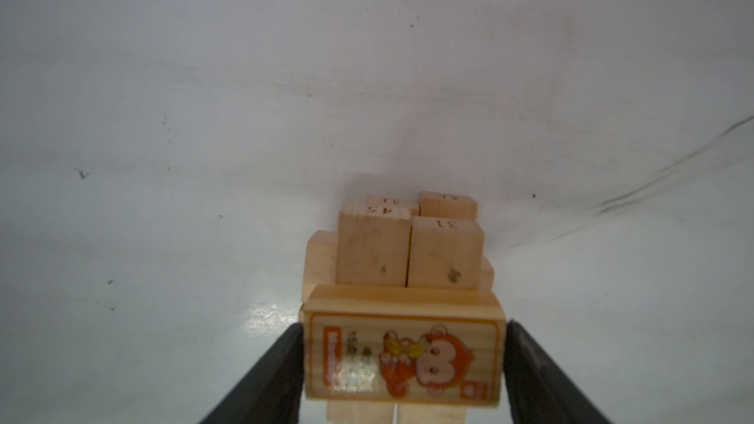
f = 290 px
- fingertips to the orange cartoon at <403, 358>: 0.008 m
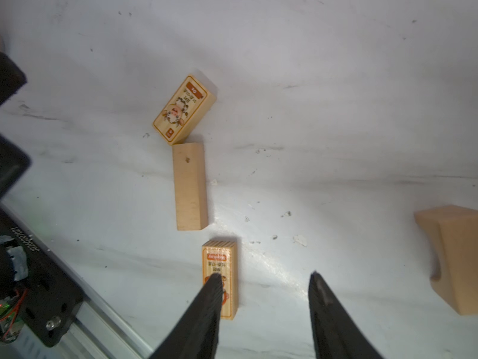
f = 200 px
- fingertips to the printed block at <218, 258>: 0.095 m
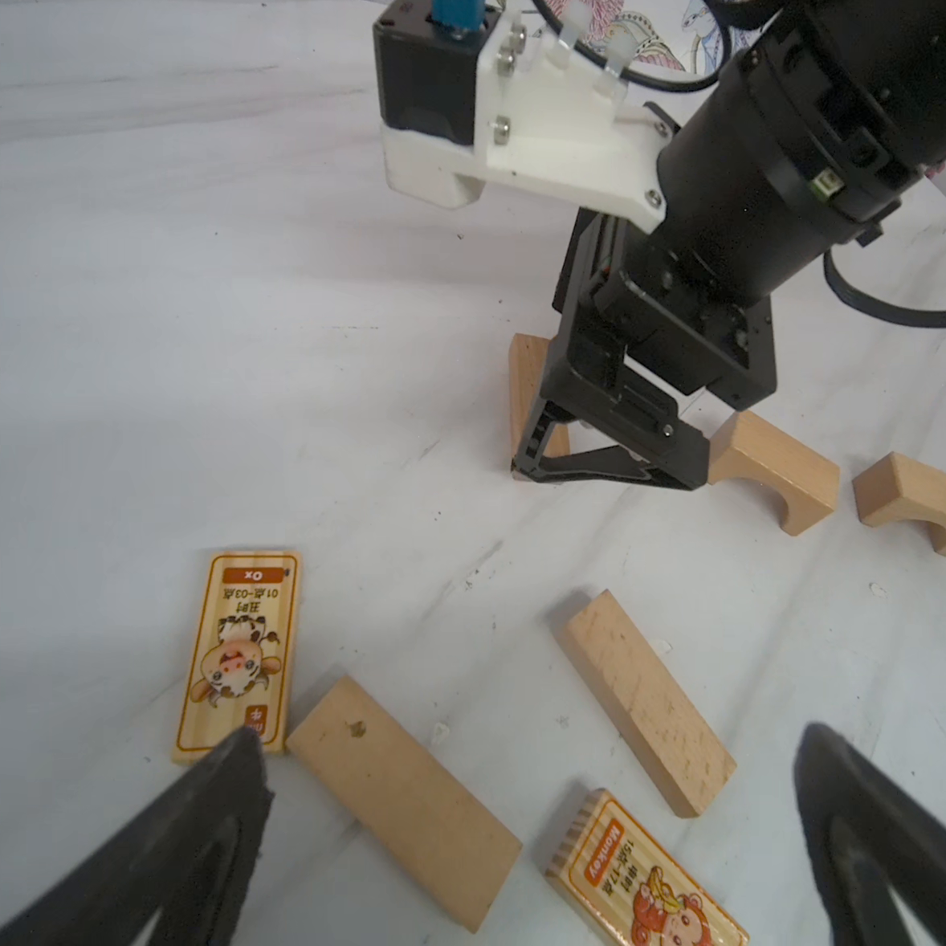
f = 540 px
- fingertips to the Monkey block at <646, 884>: 0.114 m
